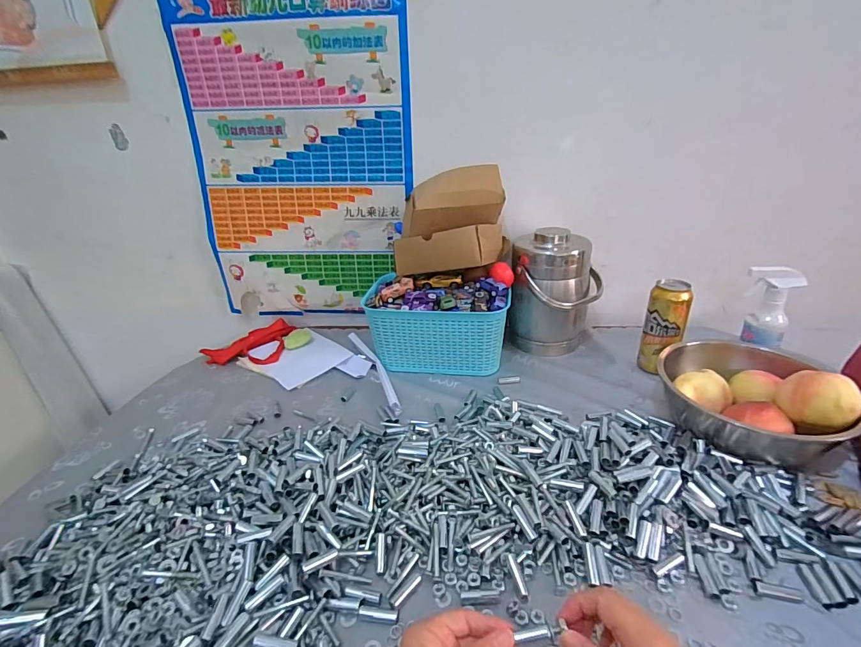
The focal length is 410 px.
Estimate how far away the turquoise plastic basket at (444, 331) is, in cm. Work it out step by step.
Opposite edges: (363, 310), (504, 331)
Physical span ≈ 28.5 cm
Apparent span = √((504 − 363)² + (331 − 310)²) = 143 px
Distance from the camera = focal length × physical span ÷ apparent span = 410 × 28.5 ÷ 143 = 81.7 cm
